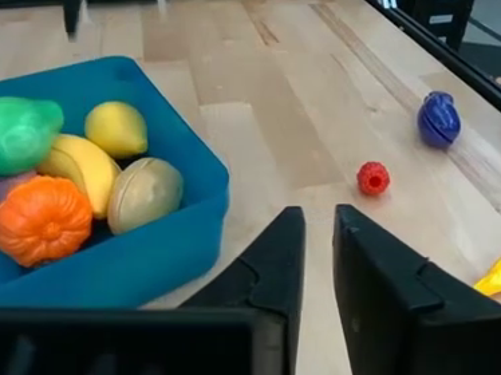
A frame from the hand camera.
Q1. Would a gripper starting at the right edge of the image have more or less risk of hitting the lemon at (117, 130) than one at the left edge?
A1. Less

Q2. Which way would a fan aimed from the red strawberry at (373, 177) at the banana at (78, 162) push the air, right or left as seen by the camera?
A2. Left

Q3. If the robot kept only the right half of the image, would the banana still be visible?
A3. No

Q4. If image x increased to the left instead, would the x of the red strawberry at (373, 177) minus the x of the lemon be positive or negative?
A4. Negative

